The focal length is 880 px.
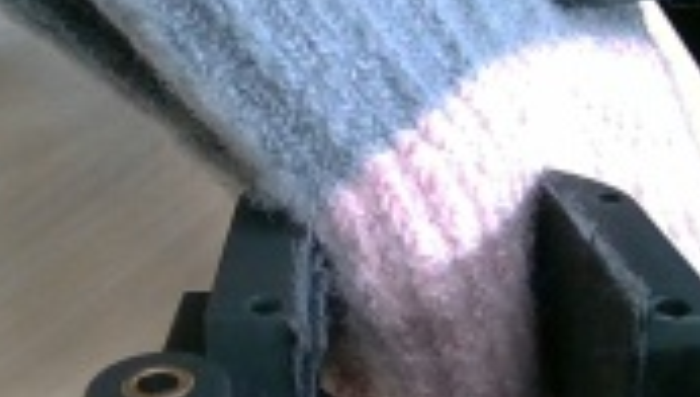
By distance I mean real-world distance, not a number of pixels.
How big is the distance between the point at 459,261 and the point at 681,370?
2.7cm

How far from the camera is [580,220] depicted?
87 millimetres

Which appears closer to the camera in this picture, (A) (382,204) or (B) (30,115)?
(A) (382,204)

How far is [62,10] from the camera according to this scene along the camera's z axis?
0.09 meters

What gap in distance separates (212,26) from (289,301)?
2.8cm

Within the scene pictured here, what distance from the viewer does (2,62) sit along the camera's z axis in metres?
0.18

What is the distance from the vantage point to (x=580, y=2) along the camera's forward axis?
0.424 feet

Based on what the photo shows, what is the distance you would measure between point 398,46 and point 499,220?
0.02 m

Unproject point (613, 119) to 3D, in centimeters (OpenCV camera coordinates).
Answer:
(3.6, -1.1, 12.0)

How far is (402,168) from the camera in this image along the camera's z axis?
90 mm

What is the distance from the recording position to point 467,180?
93 millimetres

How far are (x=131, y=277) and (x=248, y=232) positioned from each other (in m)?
0.11

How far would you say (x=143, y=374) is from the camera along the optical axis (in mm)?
68

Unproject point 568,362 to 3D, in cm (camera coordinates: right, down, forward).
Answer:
(2.2, 1.6, 8.8)

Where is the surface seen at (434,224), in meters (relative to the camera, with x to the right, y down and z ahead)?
(0.009, 0.003, 0.090)

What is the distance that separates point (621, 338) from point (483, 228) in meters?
0.02

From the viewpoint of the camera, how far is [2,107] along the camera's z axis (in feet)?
0.59

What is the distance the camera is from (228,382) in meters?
0.07

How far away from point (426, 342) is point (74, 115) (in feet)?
0.42
